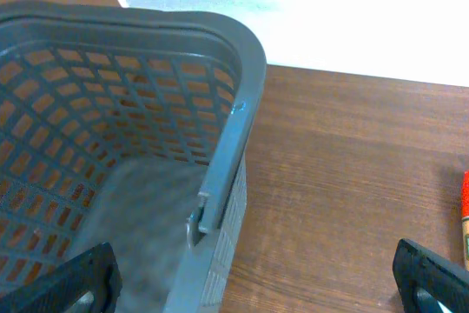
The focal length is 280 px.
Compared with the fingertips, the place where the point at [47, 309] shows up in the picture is lower.
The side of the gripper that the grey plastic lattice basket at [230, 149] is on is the left.
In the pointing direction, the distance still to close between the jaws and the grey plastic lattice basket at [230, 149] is 85 millimeters.
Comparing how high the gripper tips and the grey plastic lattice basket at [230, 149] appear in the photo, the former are lower.
